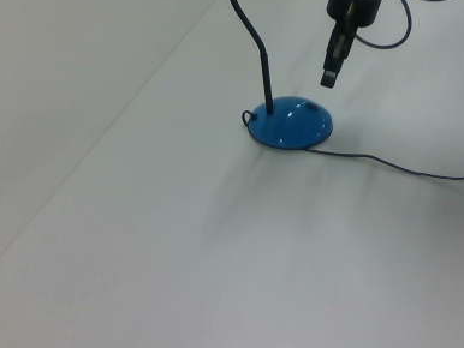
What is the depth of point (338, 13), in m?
1.06
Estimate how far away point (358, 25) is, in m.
1.06
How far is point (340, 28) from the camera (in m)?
1.06
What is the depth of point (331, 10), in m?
1.07
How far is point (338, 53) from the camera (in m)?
1.07
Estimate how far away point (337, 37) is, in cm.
106.9
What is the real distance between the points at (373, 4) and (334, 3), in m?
0.06
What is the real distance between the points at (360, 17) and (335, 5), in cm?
3.9
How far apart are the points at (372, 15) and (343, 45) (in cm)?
6.0
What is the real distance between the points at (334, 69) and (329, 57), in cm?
4.7
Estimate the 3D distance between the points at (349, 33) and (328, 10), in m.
0.04
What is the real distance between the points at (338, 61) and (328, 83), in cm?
8.1
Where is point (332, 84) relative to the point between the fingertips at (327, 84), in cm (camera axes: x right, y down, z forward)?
0.6, 0.1, -1.0
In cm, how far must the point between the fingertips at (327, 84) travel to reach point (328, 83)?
1.7
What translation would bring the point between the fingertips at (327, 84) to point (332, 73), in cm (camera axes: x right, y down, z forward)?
0.4, -1.5, -2.7
